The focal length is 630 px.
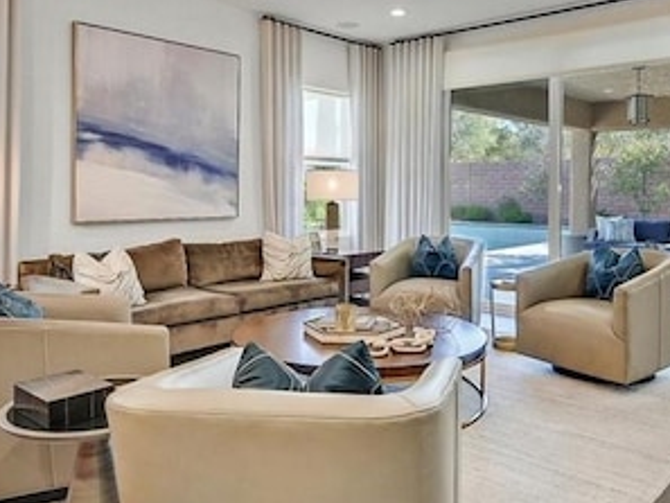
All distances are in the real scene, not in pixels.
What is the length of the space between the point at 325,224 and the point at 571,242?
2318mm

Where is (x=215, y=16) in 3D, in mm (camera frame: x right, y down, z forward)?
(-1005, -2003, 5255)

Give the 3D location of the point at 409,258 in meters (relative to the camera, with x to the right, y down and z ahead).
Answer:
(0.62, 0.04, 5.20)

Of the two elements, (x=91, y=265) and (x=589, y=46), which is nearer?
(x=91, y=265)

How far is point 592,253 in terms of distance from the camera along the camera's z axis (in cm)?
442

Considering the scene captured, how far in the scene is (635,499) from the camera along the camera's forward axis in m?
2.51

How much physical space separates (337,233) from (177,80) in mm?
2019

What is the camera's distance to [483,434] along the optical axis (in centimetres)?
313

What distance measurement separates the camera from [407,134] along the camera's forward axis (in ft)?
21.4

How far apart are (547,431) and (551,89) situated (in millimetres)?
3588

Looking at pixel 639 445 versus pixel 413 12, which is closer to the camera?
pixel 639 445

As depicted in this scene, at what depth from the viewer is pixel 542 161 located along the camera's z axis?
5845 mm

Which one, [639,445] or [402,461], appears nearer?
[402,461]

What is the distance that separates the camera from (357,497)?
1.31 m

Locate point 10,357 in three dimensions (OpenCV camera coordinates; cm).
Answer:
(-116, 37, 238)

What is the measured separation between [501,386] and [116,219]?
9.82 feet

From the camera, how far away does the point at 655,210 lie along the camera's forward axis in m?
5.17

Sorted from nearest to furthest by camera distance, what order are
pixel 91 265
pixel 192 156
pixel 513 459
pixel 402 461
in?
pixel 402 461, pixel 513 459, pixel 91 265, pixel 192 156

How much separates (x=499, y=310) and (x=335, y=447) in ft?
16.7

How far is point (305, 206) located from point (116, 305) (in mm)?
3299

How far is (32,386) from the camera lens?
2064mm

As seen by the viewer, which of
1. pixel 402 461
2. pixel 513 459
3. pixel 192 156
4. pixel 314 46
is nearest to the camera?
pixel 402 461

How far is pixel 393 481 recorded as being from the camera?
1.30m
